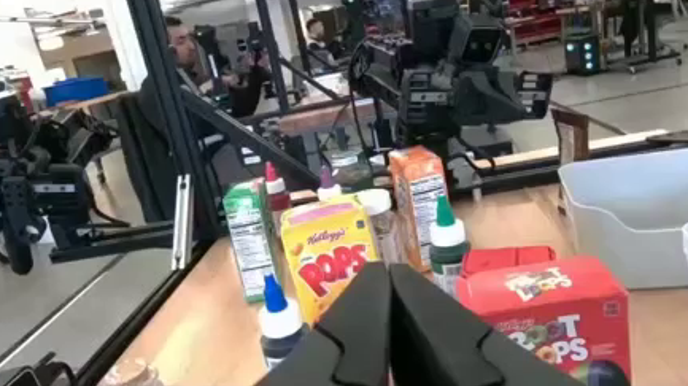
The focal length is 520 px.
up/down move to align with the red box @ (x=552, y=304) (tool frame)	down 7.4 centimetres
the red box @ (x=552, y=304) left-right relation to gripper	right
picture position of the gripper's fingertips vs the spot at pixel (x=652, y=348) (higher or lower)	higher
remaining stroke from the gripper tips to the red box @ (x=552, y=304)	11.0 centimetres
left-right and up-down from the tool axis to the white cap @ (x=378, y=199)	right 2.3 centimetres, down 11.6 centimetres
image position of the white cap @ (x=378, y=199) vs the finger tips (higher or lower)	higher
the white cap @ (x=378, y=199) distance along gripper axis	36.0 centimetres
